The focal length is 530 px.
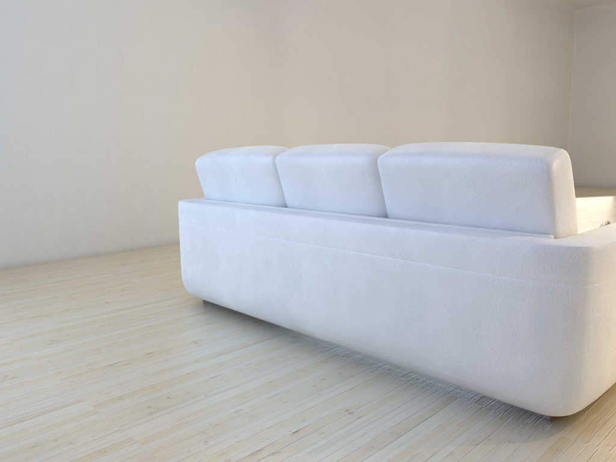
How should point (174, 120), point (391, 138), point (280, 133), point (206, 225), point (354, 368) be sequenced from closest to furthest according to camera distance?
point (354, 368)
point (206, 225)
point (174, 120)
point (280, 133)
point (391, 138)

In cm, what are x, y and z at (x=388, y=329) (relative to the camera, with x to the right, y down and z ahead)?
(29, 36, 192)

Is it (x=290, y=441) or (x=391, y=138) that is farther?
(x=391, y=138)

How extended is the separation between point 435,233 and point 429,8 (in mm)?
6462

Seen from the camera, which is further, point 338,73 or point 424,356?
point 338,73

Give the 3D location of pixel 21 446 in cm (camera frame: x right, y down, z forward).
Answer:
(-83, 62, 154)

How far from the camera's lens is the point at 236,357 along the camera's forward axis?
86.1 inches

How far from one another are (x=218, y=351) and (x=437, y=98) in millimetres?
6309

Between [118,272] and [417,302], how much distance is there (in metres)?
2.58

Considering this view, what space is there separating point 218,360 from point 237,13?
156 inches

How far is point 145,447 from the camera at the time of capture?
153 cm

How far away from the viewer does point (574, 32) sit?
10.9 m

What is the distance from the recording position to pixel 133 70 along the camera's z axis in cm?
445

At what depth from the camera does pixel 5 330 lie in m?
2.54

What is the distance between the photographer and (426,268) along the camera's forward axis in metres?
1.77

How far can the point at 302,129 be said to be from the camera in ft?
19.2

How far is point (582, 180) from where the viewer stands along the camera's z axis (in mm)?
11130

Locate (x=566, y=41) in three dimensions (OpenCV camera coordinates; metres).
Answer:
(5.18, -3.80, 10.68)

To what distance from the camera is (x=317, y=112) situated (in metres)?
6.00

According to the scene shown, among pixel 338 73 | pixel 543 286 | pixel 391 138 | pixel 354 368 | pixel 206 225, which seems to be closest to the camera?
pixel 543 286

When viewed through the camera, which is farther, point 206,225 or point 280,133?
point 280,133

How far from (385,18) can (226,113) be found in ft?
9.12

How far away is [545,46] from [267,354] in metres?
9.91
